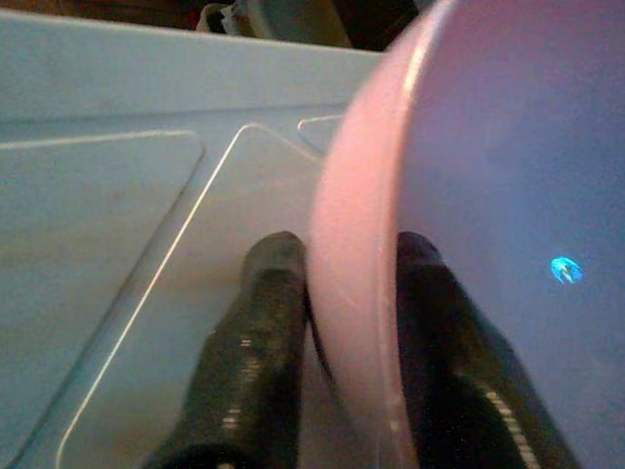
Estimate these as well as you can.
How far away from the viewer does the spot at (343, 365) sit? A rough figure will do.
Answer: approximately 6 centimeters
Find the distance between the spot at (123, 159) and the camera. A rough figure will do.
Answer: approximately 9 centimeters
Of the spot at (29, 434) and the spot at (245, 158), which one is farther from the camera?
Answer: the spot at (245, 158)
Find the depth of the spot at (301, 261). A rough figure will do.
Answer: approximately 8 centimeters
